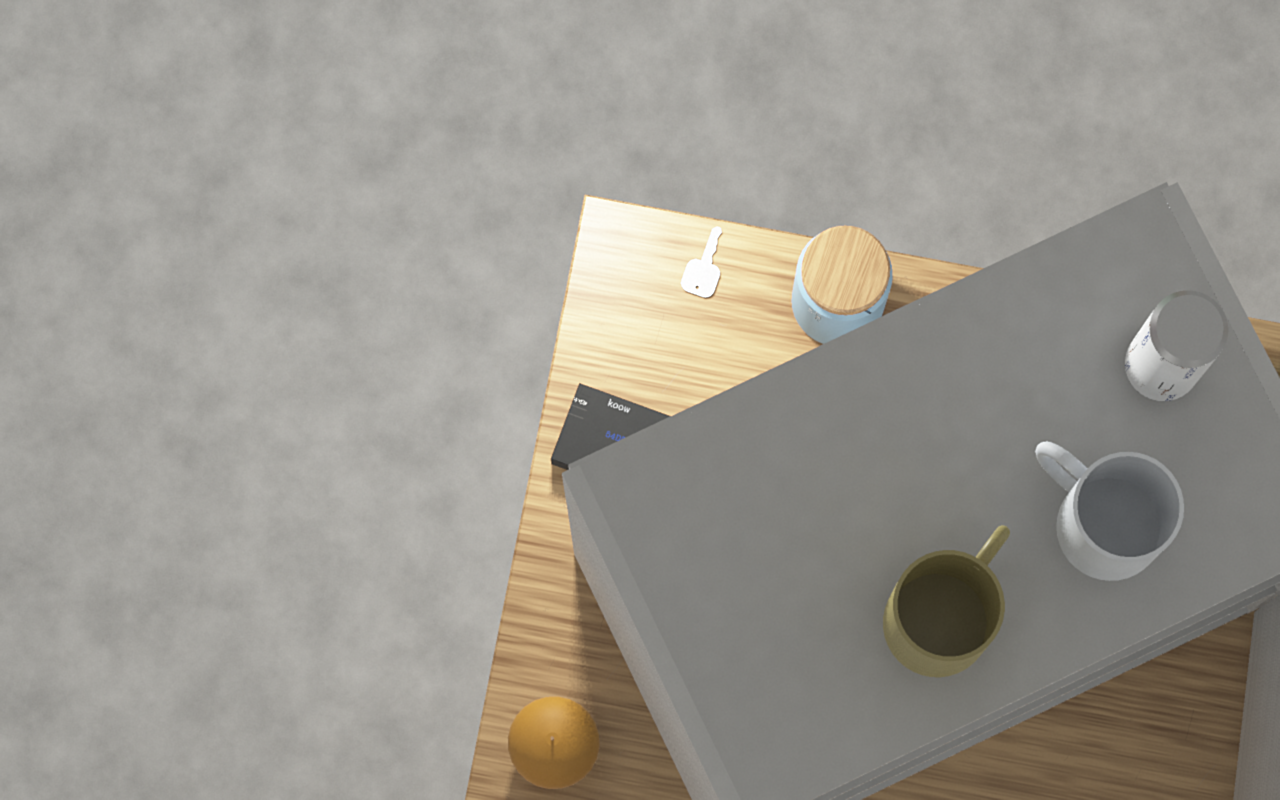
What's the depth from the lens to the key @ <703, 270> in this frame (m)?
2.95m
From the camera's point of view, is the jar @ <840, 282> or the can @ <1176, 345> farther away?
the jar
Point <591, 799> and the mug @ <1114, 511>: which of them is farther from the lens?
point <591, 799>
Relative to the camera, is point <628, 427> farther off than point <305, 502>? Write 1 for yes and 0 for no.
0
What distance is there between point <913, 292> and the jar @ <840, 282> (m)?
0.15m
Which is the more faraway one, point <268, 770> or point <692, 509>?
point <268, 770>
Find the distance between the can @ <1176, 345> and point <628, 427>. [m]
0.64m
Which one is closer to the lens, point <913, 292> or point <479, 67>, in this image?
point <913, 292>
